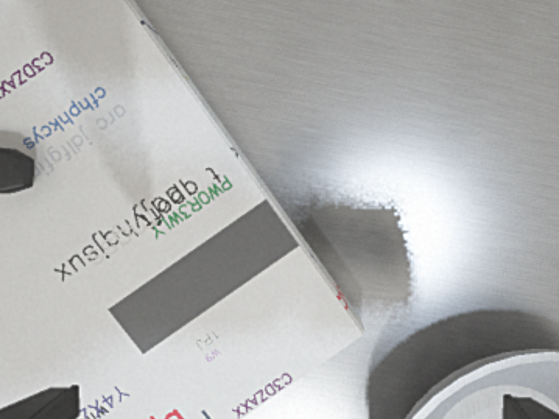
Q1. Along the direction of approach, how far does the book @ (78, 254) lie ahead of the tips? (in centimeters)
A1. 5.9

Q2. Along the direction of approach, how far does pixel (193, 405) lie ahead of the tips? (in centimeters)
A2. 6.0

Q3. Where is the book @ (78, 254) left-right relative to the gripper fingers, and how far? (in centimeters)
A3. 8.0 to the left

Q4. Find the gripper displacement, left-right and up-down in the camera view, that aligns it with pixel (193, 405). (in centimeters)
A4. 4.2 to the left / 3.1 down

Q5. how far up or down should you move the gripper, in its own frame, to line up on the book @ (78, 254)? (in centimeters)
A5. 2.6 up

